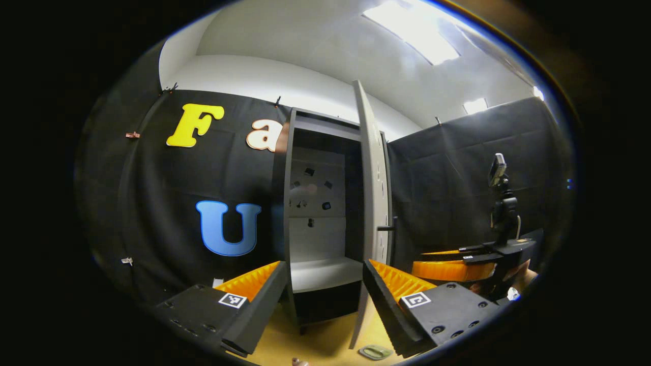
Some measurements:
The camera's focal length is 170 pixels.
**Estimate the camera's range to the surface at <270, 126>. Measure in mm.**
874 mm

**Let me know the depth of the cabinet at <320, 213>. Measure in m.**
0.762 m

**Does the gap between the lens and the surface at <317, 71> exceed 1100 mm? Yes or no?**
yes

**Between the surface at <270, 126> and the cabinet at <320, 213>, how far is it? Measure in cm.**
63.9 cm

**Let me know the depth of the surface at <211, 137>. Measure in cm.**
66.9 cm

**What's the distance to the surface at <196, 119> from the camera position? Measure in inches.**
24.1 in

